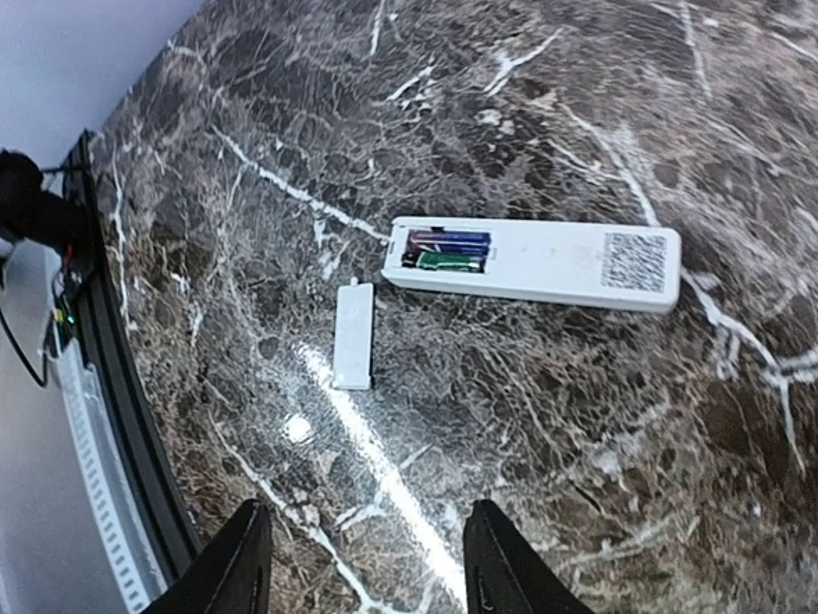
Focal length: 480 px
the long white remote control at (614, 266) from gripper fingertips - 16 centimetres
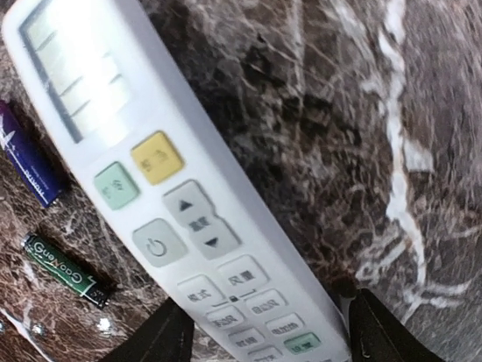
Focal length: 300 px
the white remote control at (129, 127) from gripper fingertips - 7 centimetres
